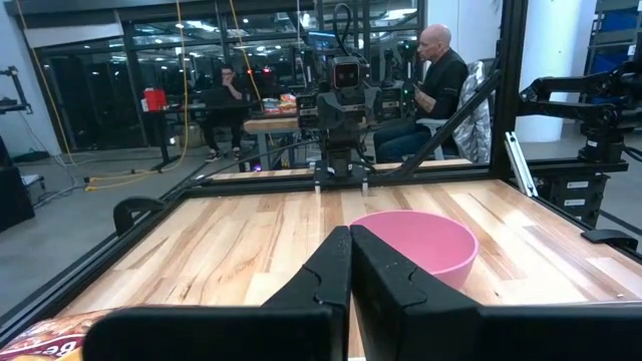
From the tips of the fingers, how far forward along the approach axis is the bowl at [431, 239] (cm)?
The along-axis distance from the fingertips to the bowl works out to 26.6 centimetres.

